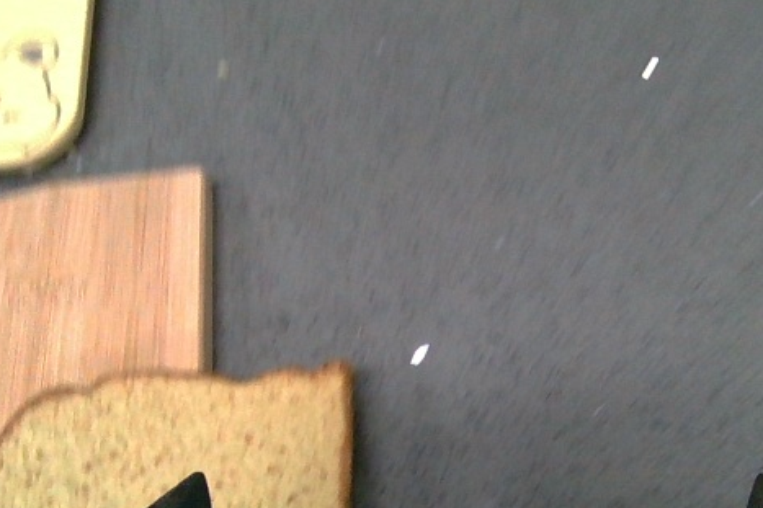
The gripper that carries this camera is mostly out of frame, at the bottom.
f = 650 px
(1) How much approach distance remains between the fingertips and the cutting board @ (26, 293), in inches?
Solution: roughly 7.4 inches
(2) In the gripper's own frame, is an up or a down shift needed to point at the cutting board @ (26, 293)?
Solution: down
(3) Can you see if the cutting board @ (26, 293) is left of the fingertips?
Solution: yes
